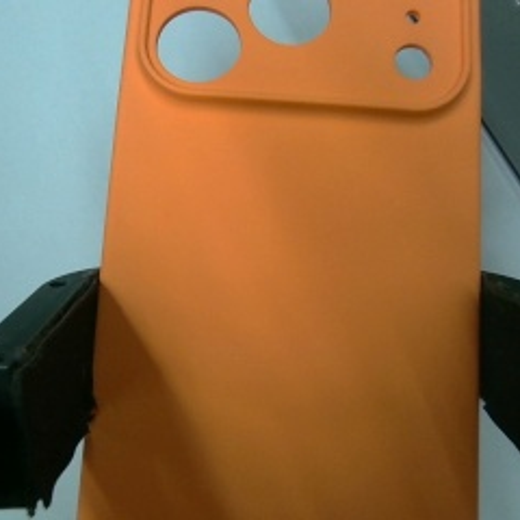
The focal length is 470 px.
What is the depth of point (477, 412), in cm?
7.9
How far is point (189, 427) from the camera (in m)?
0.078
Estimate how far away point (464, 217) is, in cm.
8.1
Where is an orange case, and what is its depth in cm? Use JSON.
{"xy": [287, 347], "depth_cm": 7.9}
